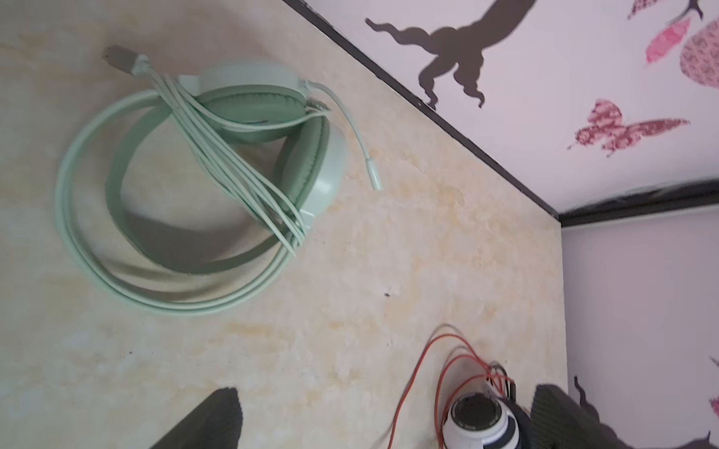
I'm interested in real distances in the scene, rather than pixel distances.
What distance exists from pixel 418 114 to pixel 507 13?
7.04 inches

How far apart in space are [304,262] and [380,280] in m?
0.113

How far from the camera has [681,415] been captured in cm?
60.9

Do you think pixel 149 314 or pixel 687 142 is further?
pixel 687 142

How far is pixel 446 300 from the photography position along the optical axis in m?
0.514

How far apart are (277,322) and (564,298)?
0.729 m

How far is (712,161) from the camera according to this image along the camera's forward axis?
60.9 cm

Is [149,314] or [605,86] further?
[605,86]

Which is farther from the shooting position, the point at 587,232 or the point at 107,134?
the point at 587,232

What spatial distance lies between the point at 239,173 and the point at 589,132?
638 mm

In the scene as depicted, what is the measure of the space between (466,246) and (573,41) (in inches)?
12.77

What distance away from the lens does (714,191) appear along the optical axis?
2.128 ft

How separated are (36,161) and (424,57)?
18.29 inches

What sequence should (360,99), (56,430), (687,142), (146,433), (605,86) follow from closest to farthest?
(56,430) < (146,433) < (360,99) < (605,86) < (687,142)

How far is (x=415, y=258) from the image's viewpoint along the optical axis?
487mm

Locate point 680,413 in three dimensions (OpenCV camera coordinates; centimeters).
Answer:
(62.8, 34.6, 61.1)

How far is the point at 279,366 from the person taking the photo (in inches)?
13.56

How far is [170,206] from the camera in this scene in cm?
30.8

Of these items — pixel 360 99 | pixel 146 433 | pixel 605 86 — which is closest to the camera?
pixel 146 433

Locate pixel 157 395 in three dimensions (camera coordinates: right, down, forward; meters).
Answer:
(-0.161, 0.128, 0.282)

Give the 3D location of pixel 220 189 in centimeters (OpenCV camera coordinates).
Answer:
(-13.4, -3.3, 33.5)

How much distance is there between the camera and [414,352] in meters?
0.458

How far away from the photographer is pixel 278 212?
0.969 feet
